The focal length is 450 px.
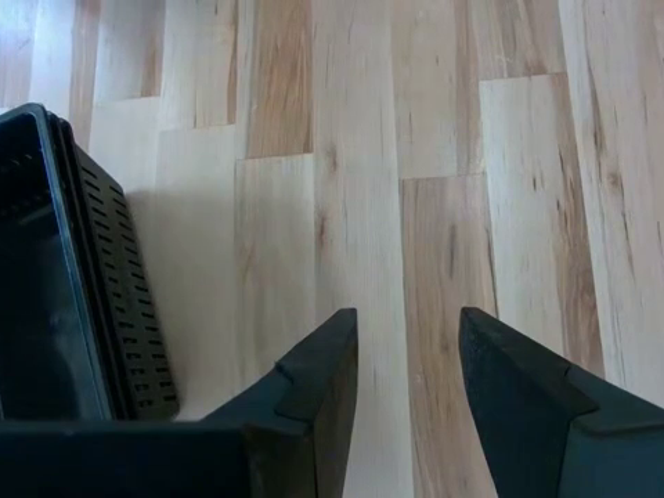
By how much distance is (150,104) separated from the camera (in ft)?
0.861

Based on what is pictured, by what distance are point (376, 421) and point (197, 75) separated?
8.19 inches

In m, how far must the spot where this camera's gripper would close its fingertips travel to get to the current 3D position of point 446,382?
0.105

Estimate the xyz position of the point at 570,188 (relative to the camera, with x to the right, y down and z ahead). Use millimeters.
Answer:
(112, -28, 201)

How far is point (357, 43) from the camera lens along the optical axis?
0.239 metres

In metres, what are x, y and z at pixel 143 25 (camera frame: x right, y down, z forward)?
(-0.110, -0.131, 0.273)

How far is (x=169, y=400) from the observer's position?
214 mm

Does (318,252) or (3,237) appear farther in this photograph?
(3,237)

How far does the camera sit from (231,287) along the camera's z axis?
0.761ft

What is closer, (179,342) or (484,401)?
(484,401)

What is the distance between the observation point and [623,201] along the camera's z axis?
194 millimetres

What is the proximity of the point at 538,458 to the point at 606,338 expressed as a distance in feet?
0.498

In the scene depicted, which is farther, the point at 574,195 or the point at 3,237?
the point at 3,237

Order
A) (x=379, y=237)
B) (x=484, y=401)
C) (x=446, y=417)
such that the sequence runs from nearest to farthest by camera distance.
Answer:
1. (x=484, y=401)
2. (x=446, y=417)
3. (x=379, y=237)

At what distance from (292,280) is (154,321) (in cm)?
7.2

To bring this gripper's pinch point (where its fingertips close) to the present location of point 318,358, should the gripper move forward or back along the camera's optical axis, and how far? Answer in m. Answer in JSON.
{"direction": "back", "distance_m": 0.031}

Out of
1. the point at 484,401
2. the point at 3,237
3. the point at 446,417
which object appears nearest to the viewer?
the point at 484,401

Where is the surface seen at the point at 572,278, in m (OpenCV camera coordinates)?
(0.109, 0.014, 0.194)

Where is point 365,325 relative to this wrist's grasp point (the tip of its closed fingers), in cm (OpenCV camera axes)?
(-0.4, 1.6, 10.5)

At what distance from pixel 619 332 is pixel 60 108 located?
0.321 metres

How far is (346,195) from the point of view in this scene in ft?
0.742

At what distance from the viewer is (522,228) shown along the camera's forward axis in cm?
20.3

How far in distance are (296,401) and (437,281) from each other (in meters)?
0.156

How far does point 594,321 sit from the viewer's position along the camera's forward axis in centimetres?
18.9

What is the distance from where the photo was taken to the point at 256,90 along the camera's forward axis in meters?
0.248

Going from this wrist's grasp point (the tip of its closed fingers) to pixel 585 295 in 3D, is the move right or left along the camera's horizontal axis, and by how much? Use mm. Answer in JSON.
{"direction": "right", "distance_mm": 94}

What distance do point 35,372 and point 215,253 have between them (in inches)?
4.31
